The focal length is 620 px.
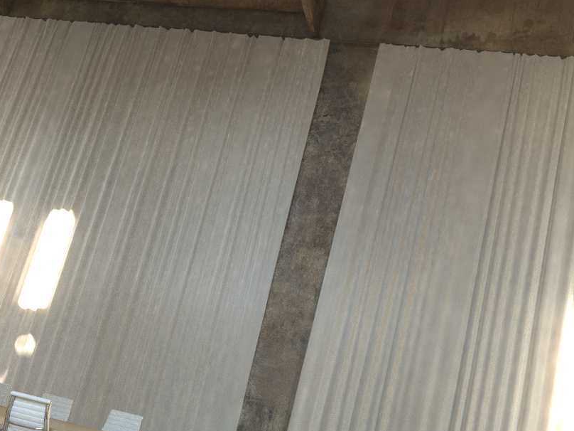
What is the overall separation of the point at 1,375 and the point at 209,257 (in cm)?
448

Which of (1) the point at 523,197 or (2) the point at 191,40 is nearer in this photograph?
(1) the point at 523,197

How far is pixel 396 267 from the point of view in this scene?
10575 millimetres

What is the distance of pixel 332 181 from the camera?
11.7 m

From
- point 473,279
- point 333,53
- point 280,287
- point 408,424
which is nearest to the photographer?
point 408,424

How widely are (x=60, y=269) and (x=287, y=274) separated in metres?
4.48

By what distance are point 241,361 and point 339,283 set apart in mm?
2167

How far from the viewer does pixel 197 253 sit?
11.6 m

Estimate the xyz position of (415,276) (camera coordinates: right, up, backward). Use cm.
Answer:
(219, -102, -1048)

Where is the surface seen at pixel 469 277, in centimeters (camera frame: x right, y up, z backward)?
(305, -103, -1026)

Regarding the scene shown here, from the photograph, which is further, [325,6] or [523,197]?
[325,6]

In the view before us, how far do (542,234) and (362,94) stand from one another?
4.28m

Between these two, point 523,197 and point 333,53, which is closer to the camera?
point 523,197

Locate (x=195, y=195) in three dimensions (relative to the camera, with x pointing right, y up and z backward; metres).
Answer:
(-1.73, 0.35, -12.04)

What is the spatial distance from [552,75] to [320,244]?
16.7ft

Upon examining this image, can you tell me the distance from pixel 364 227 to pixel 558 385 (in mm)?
4138

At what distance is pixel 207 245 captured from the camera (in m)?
11.6

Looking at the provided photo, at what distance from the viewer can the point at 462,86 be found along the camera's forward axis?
1163cm

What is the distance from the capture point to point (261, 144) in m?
12.2

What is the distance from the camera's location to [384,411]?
9.68 meters

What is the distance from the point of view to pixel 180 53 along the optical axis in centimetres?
1337

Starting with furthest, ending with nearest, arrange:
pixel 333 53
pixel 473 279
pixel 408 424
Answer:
pixel 333 53 > pixel 473 279 > pixel 408 424

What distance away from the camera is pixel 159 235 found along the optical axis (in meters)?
12.0
